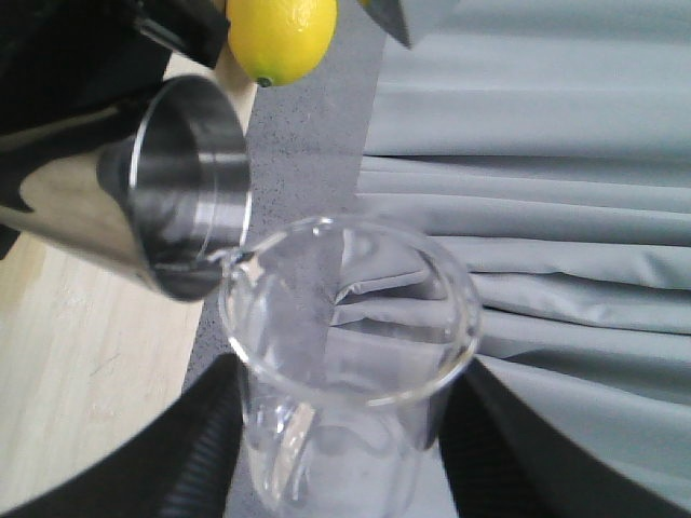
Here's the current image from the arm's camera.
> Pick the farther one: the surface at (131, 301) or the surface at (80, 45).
the surface at (131, 301)
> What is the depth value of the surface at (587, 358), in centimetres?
around 56.6 cm
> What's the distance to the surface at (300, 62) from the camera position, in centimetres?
around 30.4 cm
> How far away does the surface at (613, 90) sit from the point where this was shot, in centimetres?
around 64.3 cm
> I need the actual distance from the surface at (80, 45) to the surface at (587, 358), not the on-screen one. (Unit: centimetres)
around 56.1 cm
